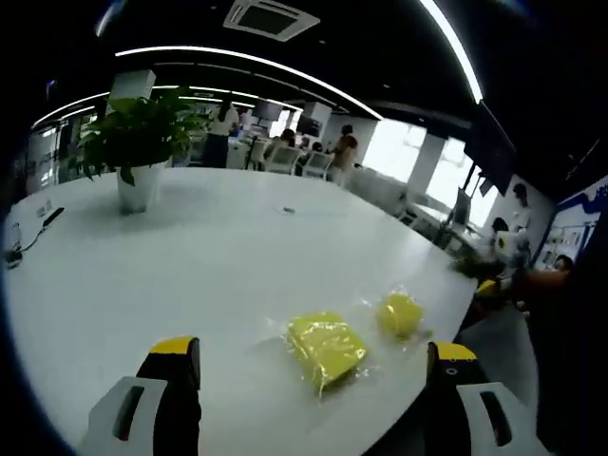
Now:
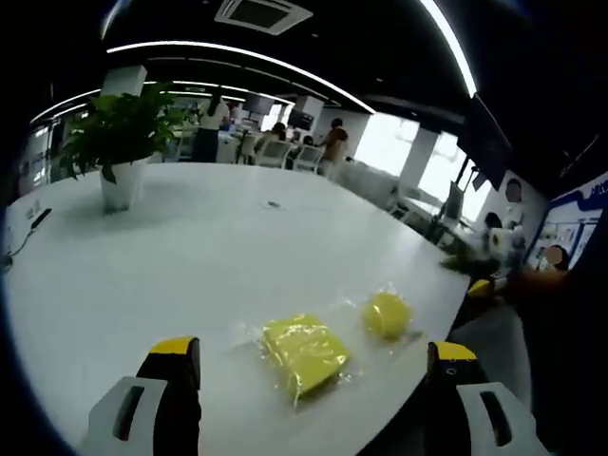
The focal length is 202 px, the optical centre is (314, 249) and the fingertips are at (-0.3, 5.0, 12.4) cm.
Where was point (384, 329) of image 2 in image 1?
[397, 327]
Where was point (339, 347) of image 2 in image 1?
[358, 342]
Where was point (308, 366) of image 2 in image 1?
[330, 359]
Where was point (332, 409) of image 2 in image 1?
[352, 402]
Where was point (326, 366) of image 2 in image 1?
[347, 359]
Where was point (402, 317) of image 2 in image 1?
[413, 317]
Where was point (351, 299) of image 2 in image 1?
[366, 299]
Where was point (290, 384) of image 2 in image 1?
[315, 376]
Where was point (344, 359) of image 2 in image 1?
[363, 353]
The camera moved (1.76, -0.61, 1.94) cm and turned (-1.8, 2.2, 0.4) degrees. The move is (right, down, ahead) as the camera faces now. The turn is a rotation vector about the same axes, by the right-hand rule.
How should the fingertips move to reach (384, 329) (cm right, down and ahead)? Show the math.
Same point in image 1: (397, 327)
Lens distortion: too large to triangulate
Estimated depth ≈ 26.8 cm
Right of the camera ≈ 10.3 cm
Down from the camera ≈ 11.7 cm
From the fingertips = (right, down, depth) - fingertips = (10.3, 11.7, 26.8) - (-0.3, 5.0, 12.4) = (10.6, 6.7, 14.4) cm
Between the fingers? no
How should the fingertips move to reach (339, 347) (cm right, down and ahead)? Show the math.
Same point in image 1: (358, 342)
Lens distortion: small
Without the rotation = (358, 342) rotated by (1.8, -2.2, -0.4) degrees = (350, 333)
Shift in y = 333 - 347 = -14 px
Pixels from centre = 333 - 249 = 84 px
Depth = (focal length · move down - pixels from centre · move ahead) / shift = (202 · (-0.61) - 84 · 1.94) / (-14) = (-123.22 - 162.96) / (-14) = -286.18 / (-14) = 20.4 cm
Right of the camera ≈ 2.8 cm
Down from the camera ≈ 10.8 cm
From the fingertips = (right, down, depth) - fingertips = (2.8, 10.8, 20.4) - (-0.3, 5.0, 12.4) = (3.1, 5.8, 8.0) cm
Between the fingers? no
